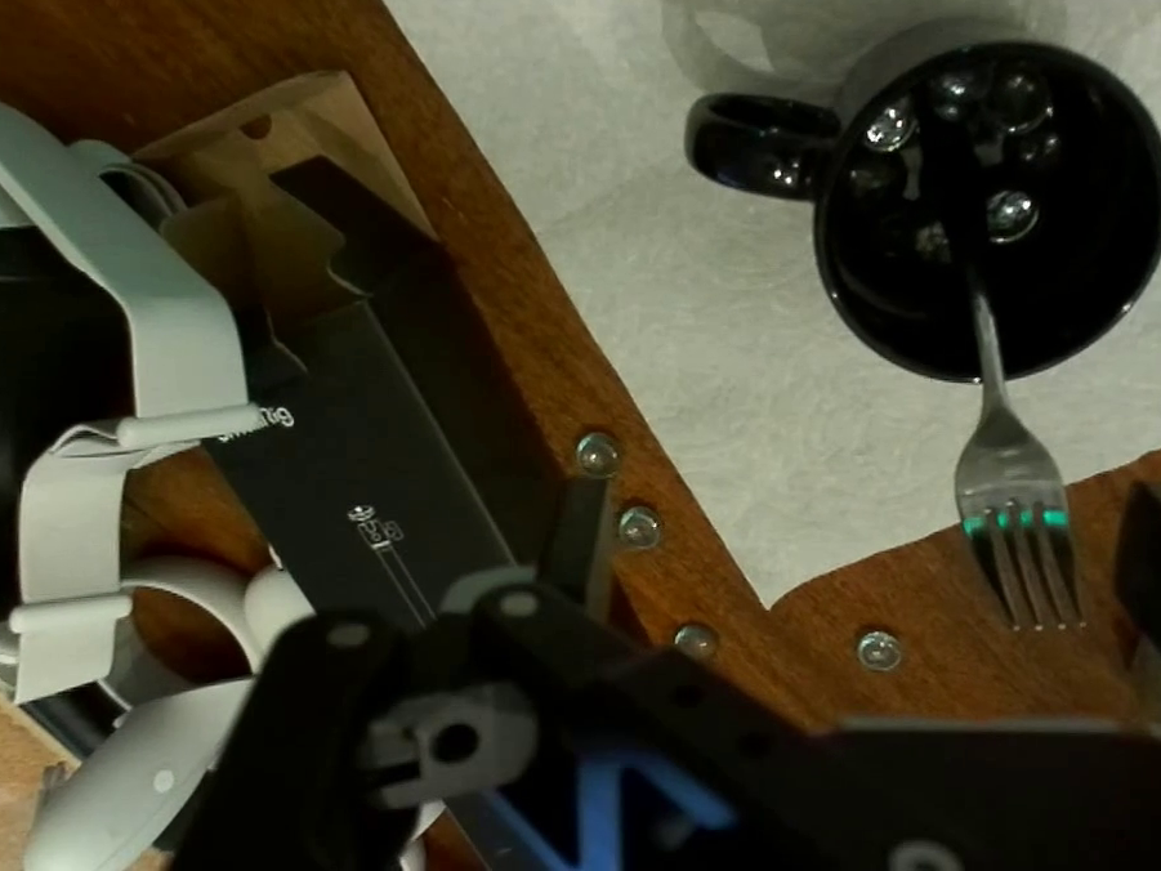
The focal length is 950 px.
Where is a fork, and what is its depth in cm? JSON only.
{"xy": [1007, 467], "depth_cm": 22.0}
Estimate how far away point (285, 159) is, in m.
0.337
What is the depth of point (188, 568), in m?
0.409
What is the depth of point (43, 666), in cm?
34.4
